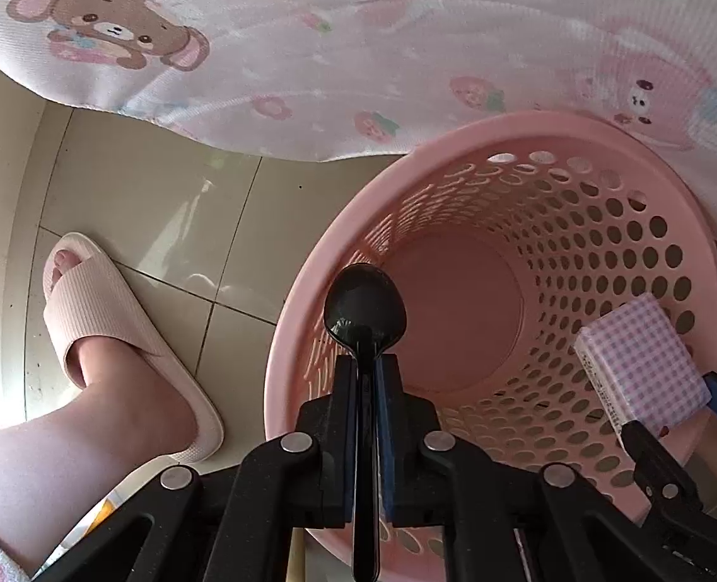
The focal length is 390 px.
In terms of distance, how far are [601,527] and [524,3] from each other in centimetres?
12.0

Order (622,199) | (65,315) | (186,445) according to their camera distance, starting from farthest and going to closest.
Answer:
(186,445) → (65,315) → (622,199)

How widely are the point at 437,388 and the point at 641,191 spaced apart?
26.5 cm

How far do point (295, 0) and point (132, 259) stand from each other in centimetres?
33.2

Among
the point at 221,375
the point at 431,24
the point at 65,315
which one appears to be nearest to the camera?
the point at 431,24

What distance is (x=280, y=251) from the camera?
34.9 cm

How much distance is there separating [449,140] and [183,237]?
297mm

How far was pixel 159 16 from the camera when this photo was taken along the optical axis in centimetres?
10.7

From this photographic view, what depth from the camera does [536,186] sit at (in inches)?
7.80

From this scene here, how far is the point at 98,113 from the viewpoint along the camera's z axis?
1.059 ft

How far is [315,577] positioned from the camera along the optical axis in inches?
15.40

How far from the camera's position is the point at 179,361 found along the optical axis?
1.162ft

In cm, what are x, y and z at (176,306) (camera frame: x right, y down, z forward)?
(-18.1, 1.7, 35.5)

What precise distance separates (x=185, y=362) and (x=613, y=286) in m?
0.385

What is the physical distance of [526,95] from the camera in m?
0.130

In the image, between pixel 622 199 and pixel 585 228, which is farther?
pixel 585 228

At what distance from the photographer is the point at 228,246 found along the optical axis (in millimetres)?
348

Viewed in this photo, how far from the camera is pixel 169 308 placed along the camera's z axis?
13.97 inches

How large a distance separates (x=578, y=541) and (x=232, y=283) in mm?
345

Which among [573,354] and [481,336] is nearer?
[573,354]

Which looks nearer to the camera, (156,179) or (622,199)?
(622,199)

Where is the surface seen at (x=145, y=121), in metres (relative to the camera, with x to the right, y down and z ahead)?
(-0.221, -0.170, 0.327)

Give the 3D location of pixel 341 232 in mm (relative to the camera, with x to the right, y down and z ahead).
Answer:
(-6, -20, 132)
